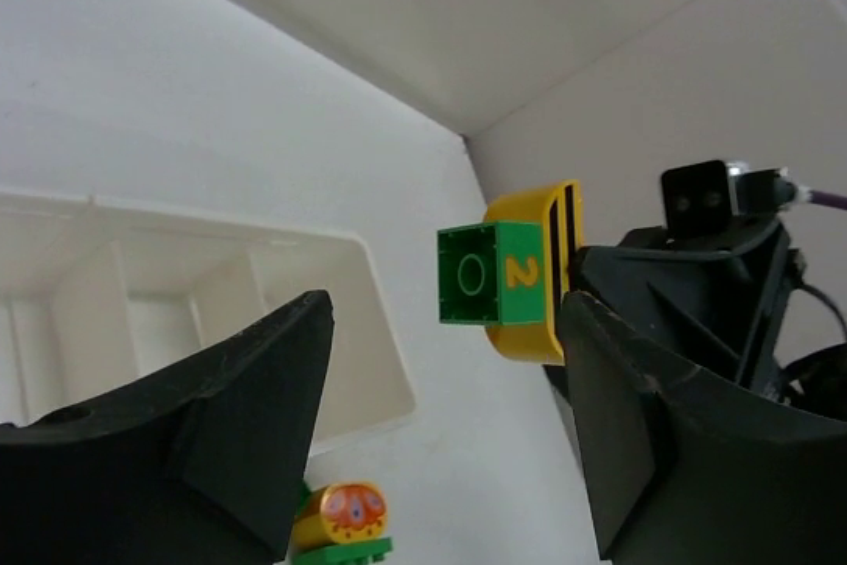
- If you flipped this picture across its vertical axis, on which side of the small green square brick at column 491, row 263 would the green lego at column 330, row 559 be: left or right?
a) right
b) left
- a)
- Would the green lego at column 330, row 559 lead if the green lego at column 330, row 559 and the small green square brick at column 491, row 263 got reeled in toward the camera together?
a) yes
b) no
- b)
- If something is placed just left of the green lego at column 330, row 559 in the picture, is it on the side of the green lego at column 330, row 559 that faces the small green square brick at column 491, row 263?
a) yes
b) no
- b)
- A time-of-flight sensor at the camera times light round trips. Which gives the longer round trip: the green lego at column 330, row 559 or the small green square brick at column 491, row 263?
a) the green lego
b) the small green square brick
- a)
